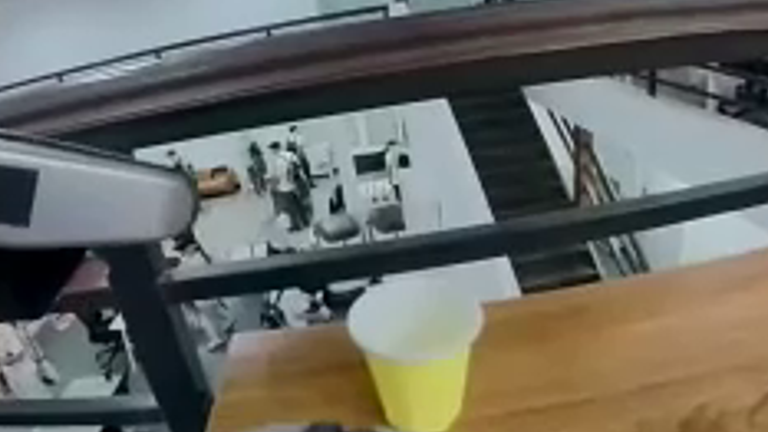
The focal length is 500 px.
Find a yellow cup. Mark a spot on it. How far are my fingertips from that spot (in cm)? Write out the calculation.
Where the fingertips would meet: pixel (304, 415), depth: about 10.7 cm
Yellow cup: pixel (416, 354), depth: about 25.5 cm
Forward = object depth - fingertip depth = 25.5 - 10.7 = 14.8 cm
Right of the fingertips: about 5.0 cm
Down from the fingertips: about 3.9 cm
Total distance = sqrt(forward^2 + right^2 + down^2) = sqrt(14.8^2 + 5.0^2 + 3.9^2) = 16.1 cm
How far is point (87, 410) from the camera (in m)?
0.61
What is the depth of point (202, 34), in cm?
556.1
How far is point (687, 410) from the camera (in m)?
0.26
